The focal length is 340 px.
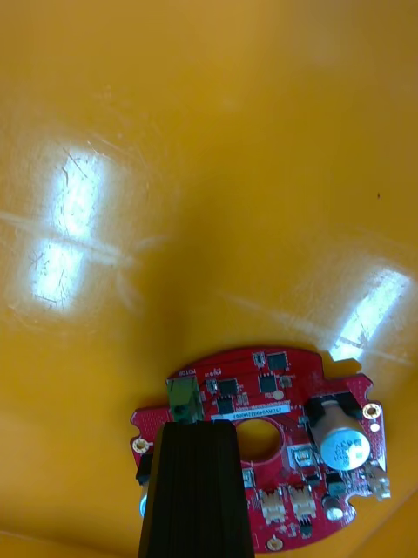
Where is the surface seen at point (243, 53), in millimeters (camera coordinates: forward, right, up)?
(84, 11, 54)

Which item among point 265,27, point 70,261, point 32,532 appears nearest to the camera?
point 265,27

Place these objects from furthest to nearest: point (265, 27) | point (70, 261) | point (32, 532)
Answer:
point (32, 532) → point (70, 261) → point (265, 27)

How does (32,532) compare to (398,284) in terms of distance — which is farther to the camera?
(32,532)

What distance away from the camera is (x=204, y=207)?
0.099 metres

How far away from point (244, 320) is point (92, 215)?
5.8 cm

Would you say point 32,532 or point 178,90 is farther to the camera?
point 32,532

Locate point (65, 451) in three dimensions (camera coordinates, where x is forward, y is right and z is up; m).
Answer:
(0.137, -0.054, -0.073)

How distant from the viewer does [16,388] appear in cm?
12.4

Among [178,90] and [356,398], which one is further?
[356,398]

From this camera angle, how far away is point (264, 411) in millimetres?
119

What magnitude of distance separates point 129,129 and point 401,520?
188mm

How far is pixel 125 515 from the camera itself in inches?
6.03

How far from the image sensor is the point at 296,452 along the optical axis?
124mm

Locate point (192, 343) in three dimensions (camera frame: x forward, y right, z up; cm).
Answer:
(11.6, -0.3, -2.5)

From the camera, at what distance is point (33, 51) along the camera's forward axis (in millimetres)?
84

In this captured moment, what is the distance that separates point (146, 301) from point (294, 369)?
0.056 metres

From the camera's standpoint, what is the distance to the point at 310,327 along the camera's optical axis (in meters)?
0.114

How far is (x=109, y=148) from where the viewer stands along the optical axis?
0.304 ft

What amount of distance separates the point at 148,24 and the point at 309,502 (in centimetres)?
16.1

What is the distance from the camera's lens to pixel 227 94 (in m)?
0.087

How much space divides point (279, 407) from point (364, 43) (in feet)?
0.362

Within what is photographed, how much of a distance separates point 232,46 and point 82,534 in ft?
0.669
